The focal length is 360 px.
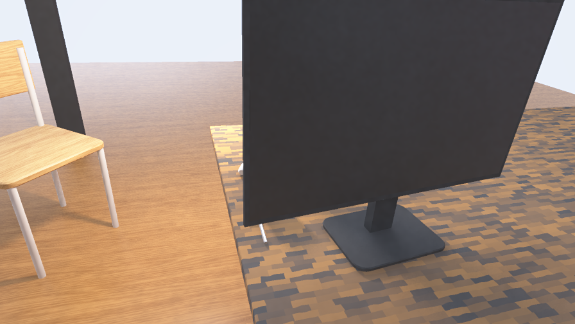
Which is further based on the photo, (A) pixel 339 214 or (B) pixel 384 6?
(A) pixel 339 214

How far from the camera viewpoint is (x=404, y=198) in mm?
919

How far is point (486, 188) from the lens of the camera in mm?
987

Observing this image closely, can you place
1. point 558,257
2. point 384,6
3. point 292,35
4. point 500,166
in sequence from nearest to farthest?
1. point 292,35
2. point 384,6
3. point 558,257
4. point 500,166

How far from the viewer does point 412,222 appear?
2.676 feet

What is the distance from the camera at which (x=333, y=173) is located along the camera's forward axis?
0.647 metres

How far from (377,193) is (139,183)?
71.44 inches

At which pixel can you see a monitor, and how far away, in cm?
(381,109), 62.4 cm

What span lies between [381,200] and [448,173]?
16.1cm

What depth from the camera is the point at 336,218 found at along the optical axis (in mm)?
814

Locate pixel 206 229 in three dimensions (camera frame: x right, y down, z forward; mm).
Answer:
(-408, 341, 1823)

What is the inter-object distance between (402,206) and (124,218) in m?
1.511

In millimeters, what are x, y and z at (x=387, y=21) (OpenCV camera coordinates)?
(152, -214, 552)

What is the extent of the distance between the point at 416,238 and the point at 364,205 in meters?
0.157

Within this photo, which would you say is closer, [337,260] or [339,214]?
[337,260]

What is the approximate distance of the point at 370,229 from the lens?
2.525 feet

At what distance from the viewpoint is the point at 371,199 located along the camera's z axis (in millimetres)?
716

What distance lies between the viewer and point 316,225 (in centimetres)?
80.4
